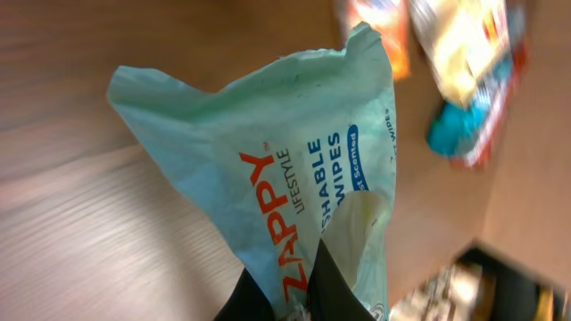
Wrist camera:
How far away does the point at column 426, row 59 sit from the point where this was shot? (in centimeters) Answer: Close to 31.1 cm.
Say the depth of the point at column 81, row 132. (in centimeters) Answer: 17.4 cm or so.
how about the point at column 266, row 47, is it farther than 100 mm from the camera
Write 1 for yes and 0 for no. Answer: 1
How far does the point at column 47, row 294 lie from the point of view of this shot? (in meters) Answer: It's about 0.198 m away.
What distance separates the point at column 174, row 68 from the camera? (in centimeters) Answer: It's roughly 18.8 cm from the lens.
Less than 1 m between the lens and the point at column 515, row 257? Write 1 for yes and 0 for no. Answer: 1
